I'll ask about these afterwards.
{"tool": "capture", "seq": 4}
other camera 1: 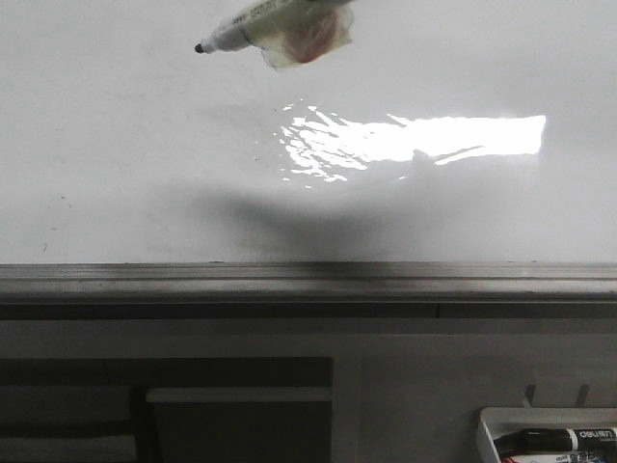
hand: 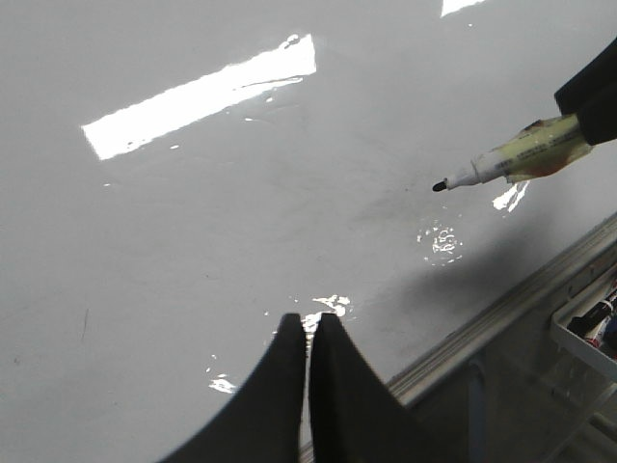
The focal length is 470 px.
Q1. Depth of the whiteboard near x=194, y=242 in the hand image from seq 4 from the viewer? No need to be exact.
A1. 0.29m

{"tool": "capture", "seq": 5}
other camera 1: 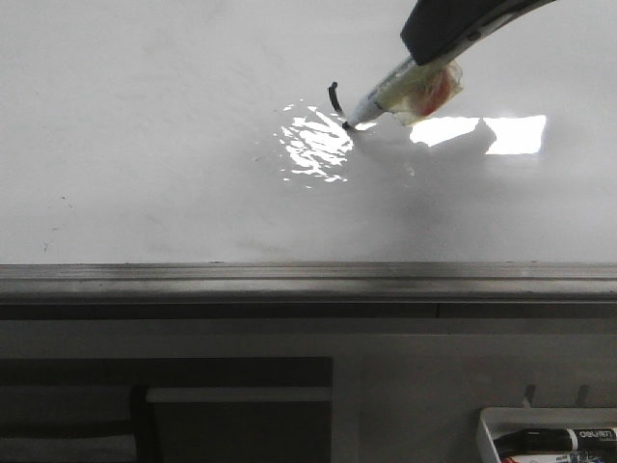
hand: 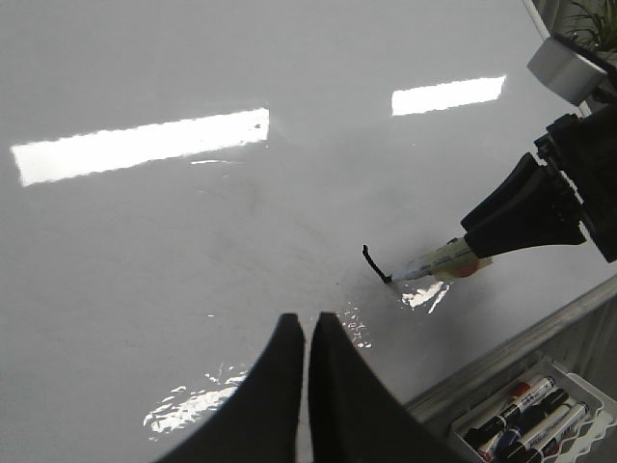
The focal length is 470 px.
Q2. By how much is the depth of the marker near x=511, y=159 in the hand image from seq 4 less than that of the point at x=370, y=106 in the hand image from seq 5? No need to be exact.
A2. 0.19m

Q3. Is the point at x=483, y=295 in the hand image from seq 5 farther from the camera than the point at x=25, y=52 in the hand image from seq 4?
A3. Yes

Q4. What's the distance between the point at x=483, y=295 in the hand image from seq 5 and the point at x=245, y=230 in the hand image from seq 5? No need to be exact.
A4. 0.23m

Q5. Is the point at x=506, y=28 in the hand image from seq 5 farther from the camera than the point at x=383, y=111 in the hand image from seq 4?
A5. Yes

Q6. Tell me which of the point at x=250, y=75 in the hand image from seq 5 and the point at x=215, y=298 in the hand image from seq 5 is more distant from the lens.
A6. The point at x=250, y=75 in the hand image from seq 5

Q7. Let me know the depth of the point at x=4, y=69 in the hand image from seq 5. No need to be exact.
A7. 0.30m

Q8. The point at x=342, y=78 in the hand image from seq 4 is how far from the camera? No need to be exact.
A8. 0.35m

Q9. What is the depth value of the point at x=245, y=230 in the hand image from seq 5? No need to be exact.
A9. 0.34m

